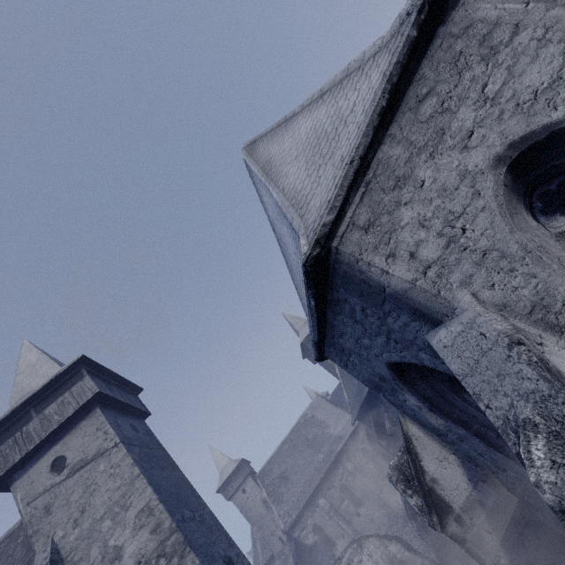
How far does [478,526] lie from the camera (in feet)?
12.7

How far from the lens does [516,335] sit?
2.13 m

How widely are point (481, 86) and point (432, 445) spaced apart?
14.9 ft

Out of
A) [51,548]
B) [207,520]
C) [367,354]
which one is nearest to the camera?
[367,354]

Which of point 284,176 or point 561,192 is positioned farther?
point 284,176

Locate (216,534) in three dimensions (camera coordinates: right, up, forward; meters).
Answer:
(-2.16, -8.27, 9.27)

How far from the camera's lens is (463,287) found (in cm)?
246

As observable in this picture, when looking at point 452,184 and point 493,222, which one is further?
point 452,184

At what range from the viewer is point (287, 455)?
3438 cm

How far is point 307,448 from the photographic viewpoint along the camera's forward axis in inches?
1318

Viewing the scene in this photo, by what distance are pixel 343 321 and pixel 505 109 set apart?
2.71 metres

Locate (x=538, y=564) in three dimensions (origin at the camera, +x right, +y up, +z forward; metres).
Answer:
(3.23, -3.55, 3.56)

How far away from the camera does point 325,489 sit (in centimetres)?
2953

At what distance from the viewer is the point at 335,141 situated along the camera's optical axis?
142 inches

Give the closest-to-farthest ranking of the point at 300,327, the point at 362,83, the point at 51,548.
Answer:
the point at 362,83 → the point at 51,548 → the point at 300,327

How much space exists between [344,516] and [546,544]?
31747 mm

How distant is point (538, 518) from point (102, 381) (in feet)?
41.4

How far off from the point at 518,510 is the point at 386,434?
63.2ft

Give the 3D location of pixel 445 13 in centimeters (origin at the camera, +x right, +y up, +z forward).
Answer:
(150, 248, 261)

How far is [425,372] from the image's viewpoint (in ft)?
13.2

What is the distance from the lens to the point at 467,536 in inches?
153

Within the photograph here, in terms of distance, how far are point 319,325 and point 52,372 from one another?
1247 centimetres

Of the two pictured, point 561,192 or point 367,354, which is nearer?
point 561,192
